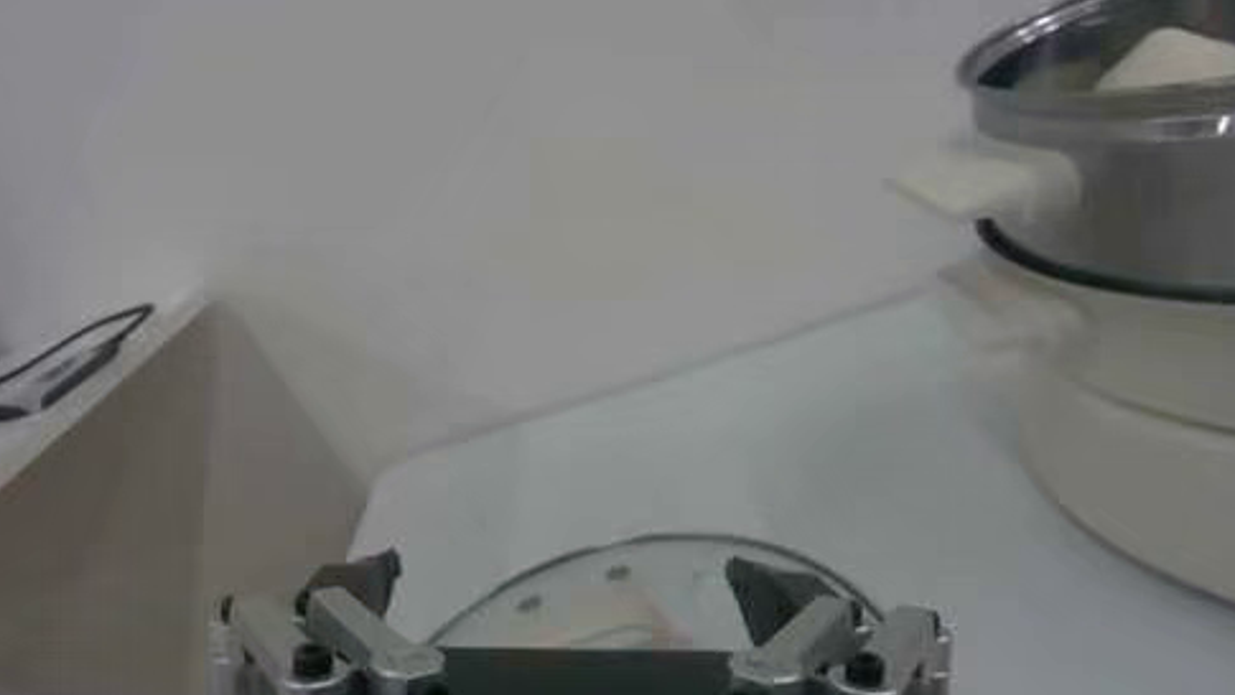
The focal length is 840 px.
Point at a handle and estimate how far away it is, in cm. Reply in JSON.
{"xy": [979, 176], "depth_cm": 32.9}
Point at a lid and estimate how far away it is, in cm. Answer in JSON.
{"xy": [635, 594], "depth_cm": 46.8}
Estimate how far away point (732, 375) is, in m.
0.67
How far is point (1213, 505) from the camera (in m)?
0.32
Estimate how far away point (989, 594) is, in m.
0.40
